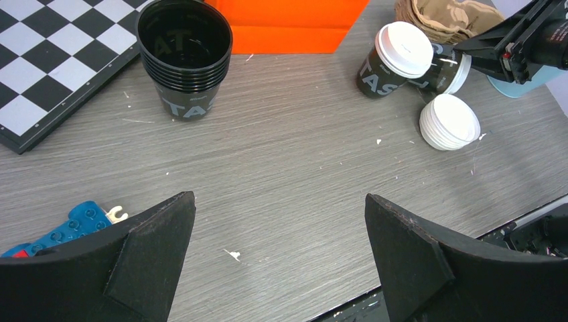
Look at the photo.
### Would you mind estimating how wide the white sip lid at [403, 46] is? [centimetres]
approx. 8.7 centimetres

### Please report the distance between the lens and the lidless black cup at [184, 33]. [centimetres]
approx. 32.2 centimetres

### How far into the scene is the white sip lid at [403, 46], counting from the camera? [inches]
approx. 15.8 inches

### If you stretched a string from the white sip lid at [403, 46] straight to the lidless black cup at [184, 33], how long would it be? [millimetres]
approx. 291 millimetres

